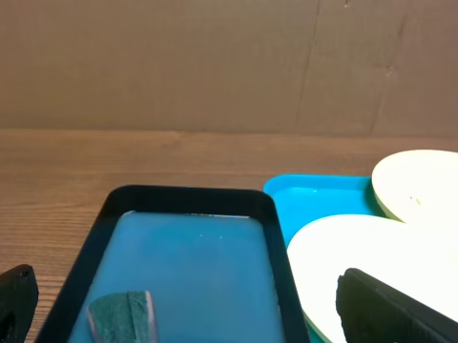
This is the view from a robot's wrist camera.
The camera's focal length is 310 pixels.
(1) Tell me which way, left or right, the TCP should go for the green sponge.
Solution: Left, I think.
(2) What is the depth value of the green sponge? A rough figure will do.
Solution: Maybe 9 in.
